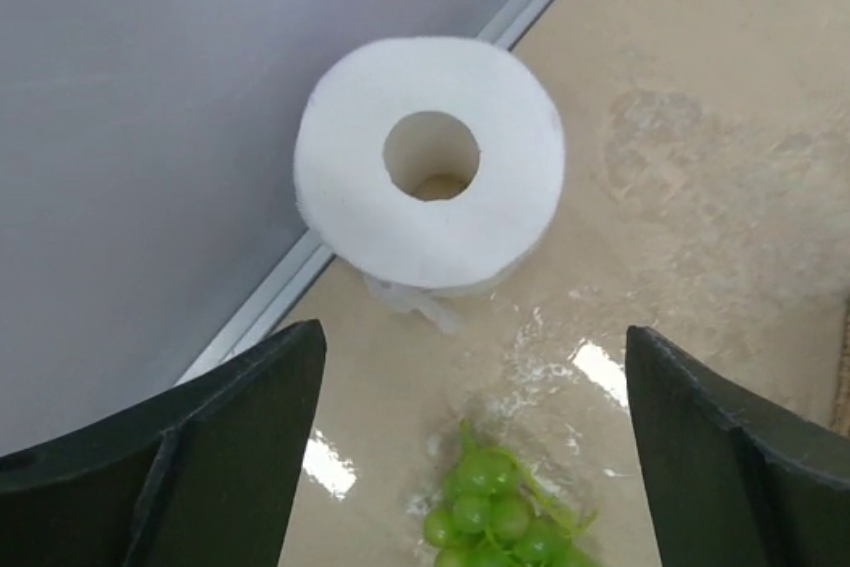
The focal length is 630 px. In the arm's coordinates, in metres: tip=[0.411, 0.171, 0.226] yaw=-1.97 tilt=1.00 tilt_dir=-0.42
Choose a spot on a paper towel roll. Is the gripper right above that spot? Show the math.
Paper towel roll: at (412, 115)
Spot straight below the gripper: (475, 337)
Error right in the picture ~ -0.027 m
Error up in the picture ~ 0.090 m
Picture right, in the arm's axes = (cos(yaw), sin(yaw)) = (cos(-1.97), sin(-1.97)) = (-0.389, -0.921)
Picture up, in the arm's axes = (-sin(yaw), cos(yaw)) = (0.921, -0.389)
Move = error right * picture right + error up * picture up = -0.027 * (-0.389, -0.921) + 0.090 * (0.921, -0.389) = (0.093, -0.010) m
Target = tip + move = (0.411, 0.171) + (0.093, -0.010) = (0.504, 0.161) m
Distance to move = sqrt(0.093**2 + (-0.010)**2) = 0.094 m
Lined up (within 0.02 m)? 0.094 >= 0.02, so no
